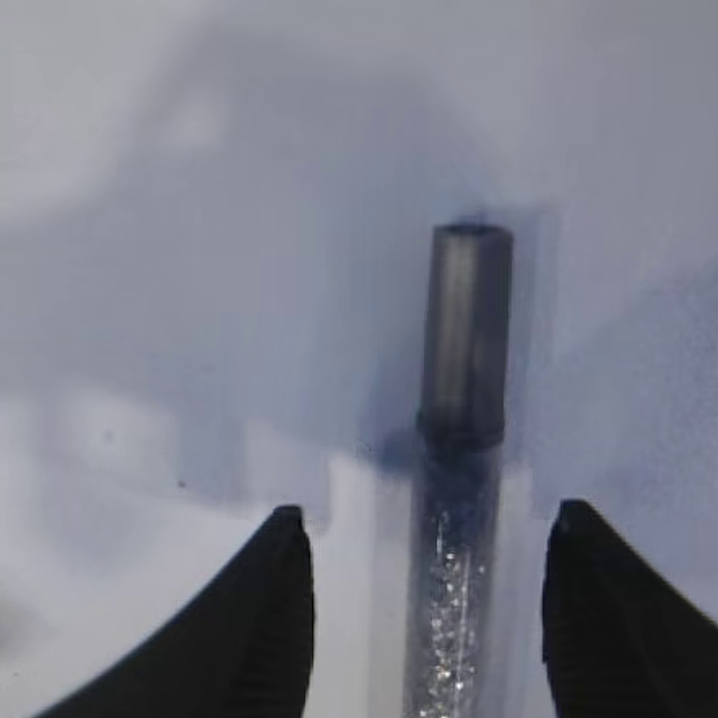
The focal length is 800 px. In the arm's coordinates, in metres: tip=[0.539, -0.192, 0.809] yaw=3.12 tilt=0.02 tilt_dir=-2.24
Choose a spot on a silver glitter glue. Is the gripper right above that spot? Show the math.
Silver glitter glue: at (458, 488)
Going straight down, the gripper lands at: (423, 512)
Offset right in the image ≈ 0.006 m
Offset up in the image ≈ 0.004 m
Image right, in the arm's axes = (cos(yaw), sin(yaw)) = (cos(3.12), sin(3.12)) = (-1.000, 0.022)
Image up, in the arm's axes = (-sin(yaw), cos(yaw)) = (-0.022, -1.000)
Move = offset right * image right + offset up * image up = 0.006 * (-1.000, 0.022) + 0.004 * (-0.022, -1.000) = (-0.006, -0.004) m
New position = tip + move = (0.539, -0.192) + (-0.006, -0.004) = (0.533, -0.196) m
Distance to move = sqrt((-0.006)^2 + (-0.004)^2) = 0.007 m
Lined up (within 0.02 m)? 0.007 < 0.02, so yes
